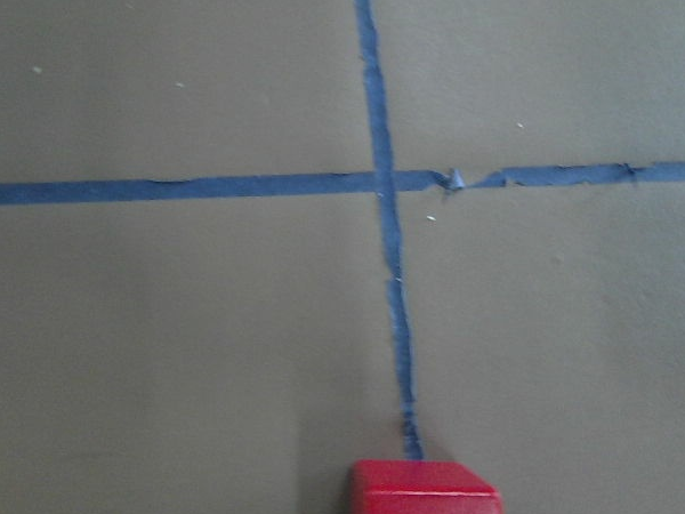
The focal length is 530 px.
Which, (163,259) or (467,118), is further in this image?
(467,118)

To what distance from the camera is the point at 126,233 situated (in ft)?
0.801

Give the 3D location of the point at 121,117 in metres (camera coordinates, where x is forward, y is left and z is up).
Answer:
(0.253, 0.105, 0.066)

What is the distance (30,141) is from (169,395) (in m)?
0.135

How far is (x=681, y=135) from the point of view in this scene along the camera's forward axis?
0.898 ft

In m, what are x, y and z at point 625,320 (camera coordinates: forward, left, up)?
(0.256, -0.137, -0.031)

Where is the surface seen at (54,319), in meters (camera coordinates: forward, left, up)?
(0.236, 0.128, -0.028)

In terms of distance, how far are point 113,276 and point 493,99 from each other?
0.203 m

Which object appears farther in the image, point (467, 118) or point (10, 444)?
point (467, 118)

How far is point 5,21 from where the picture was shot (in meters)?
0.256

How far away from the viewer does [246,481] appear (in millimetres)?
230

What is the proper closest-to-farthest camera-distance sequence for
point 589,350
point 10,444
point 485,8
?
point 10,444 → point 589,350 → point 485,8

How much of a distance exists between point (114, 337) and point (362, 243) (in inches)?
4.70

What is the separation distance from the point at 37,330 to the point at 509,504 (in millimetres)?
224

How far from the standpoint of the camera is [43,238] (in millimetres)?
241

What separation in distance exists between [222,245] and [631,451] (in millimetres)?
214

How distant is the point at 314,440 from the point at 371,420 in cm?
2.7

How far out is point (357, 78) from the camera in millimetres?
265

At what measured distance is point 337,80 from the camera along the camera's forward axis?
0.264 meters

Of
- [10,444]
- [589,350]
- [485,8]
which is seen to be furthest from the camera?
[485,8]

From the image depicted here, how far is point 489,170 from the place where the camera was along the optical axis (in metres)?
0.262

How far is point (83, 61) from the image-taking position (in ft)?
0.839

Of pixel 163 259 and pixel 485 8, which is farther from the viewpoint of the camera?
pixel 485 8
